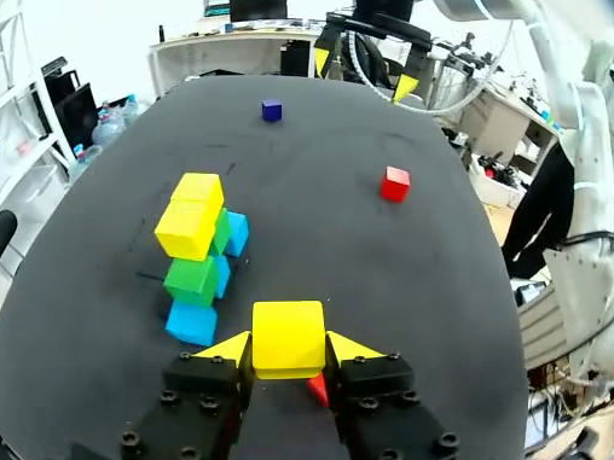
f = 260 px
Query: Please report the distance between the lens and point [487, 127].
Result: Approx. 138.0 centimetres.
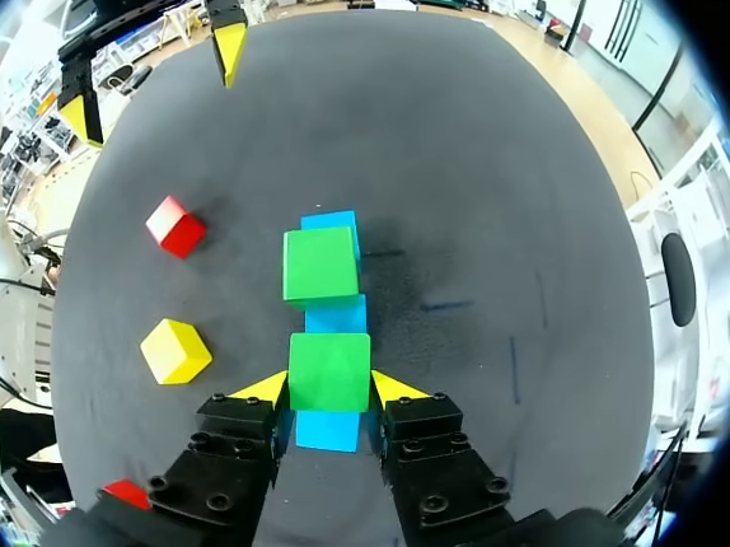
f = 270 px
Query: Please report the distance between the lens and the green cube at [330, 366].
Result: Approx. 8.4 centimetres.
